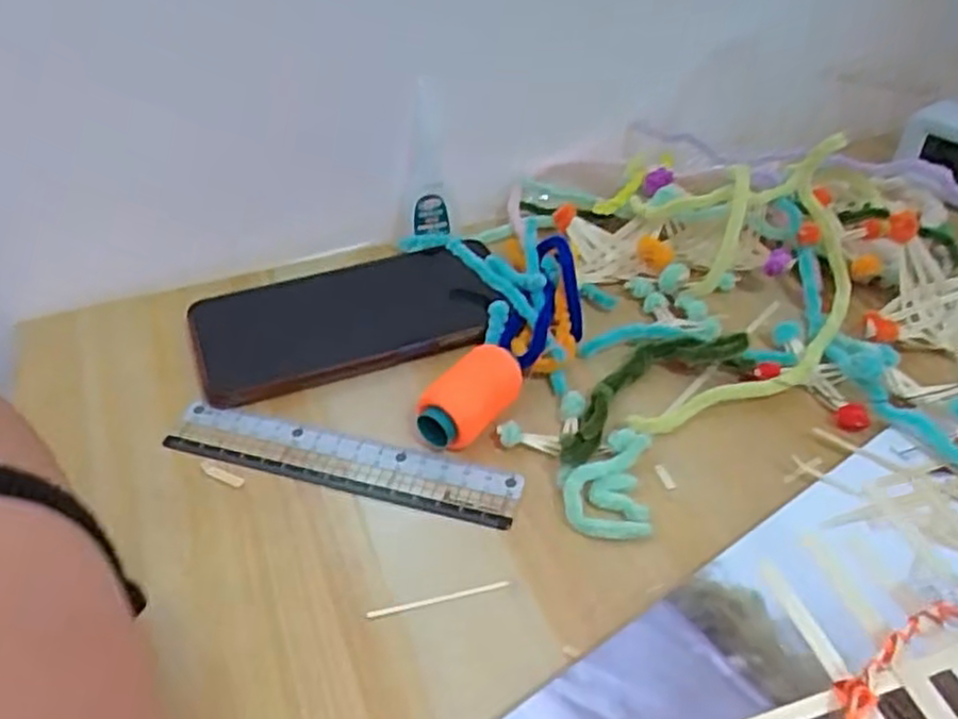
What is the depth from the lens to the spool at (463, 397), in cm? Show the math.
Edges: (424, 440), (512, 354)
Real size parallel to the image plane ≈ 5.5 cm
Size in pixels = √((512 − 424)² + (440 − 354)²) = 123 px
Focal length ≈ 790 px
Depth = focal length × real size / size in pixels = 790 × 5.5 / 123 = 35.3 cm
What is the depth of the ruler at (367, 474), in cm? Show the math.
Edges: (182, 421), (518, 503)
Real size parallel to the image plane ≈ 15.1 cm
Size in pixels = √((518 − 182)² + (503 − 421)²) = 346 px
Depth = focal length × real size / size in pixels = 790 × 15.1 / 346 = 34.5 cm
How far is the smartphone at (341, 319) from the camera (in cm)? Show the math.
Edges: (195, 362), (495, 293)
Real size parallel to the image plane ≈ 16.1 cm
Size in pixels = √((495 − 195)² + (362 − 293)²) = 308 px
Depth = focal length × real size / size in pixels = 790 × 16.1 / 308 = 41.3 cm
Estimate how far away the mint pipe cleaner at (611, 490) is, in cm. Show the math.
Edges: (621, 428), (620, 540)
Real size parallel to the image plane ≈ 4.7 cm
Size in pixels = √((621 − 620)² + (540 − 428)²) = 112 px
Depth = focal length × real size / size in pixels = 790 × 4.7 / 112 = 33.2 cm
